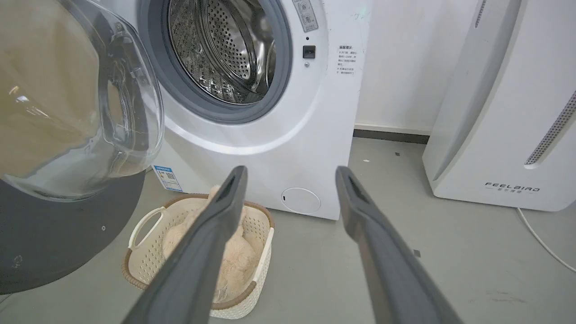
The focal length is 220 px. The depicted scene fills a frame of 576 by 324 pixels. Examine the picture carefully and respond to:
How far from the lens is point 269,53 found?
0.777 m

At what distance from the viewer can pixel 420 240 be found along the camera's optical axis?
61.5cm

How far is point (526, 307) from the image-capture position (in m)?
0.459

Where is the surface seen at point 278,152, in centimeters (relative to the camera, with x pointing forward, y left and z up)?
(54.0, 2.0, 1.7)

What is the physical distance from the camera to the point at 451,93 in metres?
0.648

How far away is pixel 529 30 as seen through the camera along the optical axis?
0.389m

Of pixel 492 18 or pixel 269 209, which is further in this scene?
pixel 269 209

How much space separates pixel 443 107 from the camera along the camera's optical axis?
694mm

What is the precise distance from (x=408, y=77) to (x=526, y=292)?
715 mm

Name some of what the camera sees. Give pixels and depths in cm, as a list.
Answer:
- white FEELBIRD appliance (503,113): 49.3 cm

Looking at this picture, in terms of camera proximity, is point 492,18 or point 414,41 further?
point 414,41

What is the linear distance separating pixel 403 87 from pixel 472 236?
555 mm

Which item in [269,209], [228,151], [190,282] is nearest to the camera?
[190,282]

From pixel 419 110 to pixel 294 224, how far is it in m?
0.678

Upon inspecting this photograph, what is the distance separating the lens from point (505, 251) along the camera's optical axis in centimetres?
56.6

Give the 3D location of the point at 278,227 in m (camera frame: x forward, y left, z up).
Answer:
(0.666, 0.024, -0.207)

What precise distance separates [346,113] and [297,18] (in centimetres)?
19.0

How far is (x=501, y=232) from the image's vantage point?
2.001 feet
